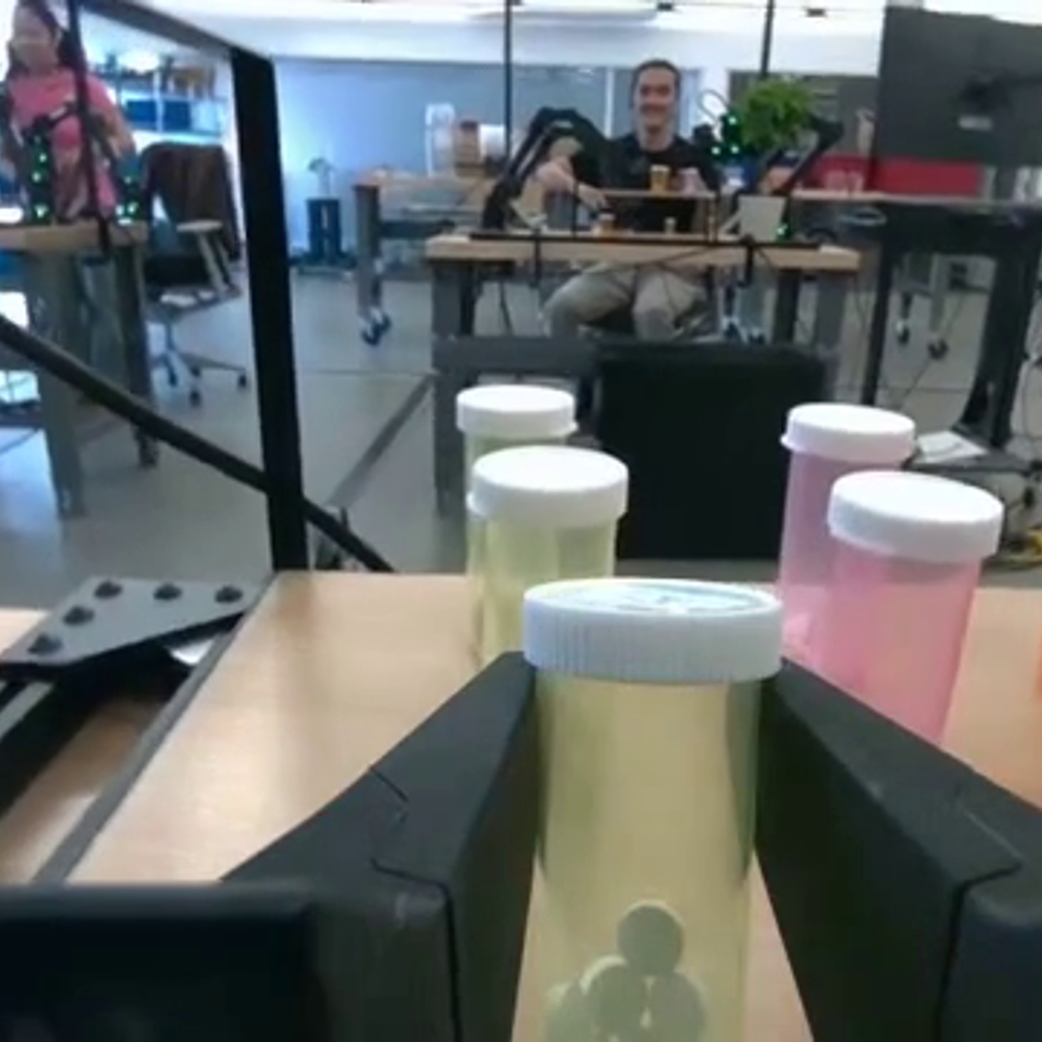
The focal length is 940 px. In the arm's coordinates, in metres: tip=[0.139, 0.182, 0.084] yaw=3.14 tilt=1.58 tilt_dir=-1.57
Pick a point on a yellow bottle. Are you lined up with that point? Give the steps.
Yellow bottle: at (646, 797)
Where the gripper would land if lowered vertically: (641, 694)
Error right in the picture ~ -0.001 m
Error up in the picture ~ -0.017 m
Picture right, in the arm's axes = (cos(yaw), sin(yaw)) = (cos(3.14), sin(3.14)) = (-1.000, 0.002)
Picture up, in the arm's axes = (-sin(yaw), cos(yaw)) = (-0.002, -1.000)
Move = error right * picture right + error up * picture up = -0.001 * (-1.000, 0.002) + (-0.017) * (-0.002, -1.000) = (0.001, 0.017) m
New position = tip + move = (0.139, 0.182) + (0.001, 0.017) = (0.140, 0.199) m
Distance to move = sqrt(0.001**2 + 0.017**2) = 0.017 m
Lined up (within 0.02 m)? 0.017 < 0.02, so yes
